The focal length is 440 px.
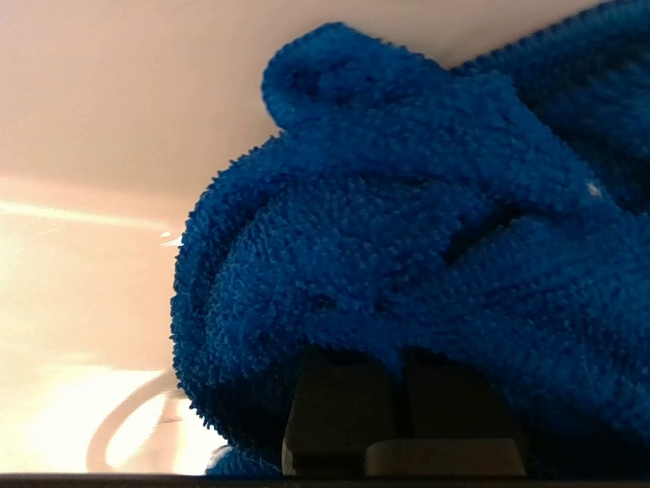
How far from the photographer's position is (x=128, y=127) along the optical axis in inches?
5.82

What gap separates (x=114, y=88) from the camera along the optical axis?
139 mm

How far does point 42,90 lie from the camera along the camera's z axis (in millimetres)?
141

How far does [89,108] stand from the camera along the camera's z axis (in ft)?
0.474

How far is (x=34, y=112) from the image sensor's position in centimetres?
14.6

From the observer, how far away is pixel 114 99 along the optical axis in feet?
0.465

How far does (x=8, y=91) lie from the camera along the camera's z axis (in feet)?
0.463

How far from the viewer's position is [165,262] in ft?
0.553

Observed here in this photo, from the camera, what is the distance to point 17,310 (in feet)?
0.565

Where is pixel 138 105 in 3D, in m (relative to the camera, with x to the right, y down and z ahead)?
(-0.060, -0.045, 0.142)
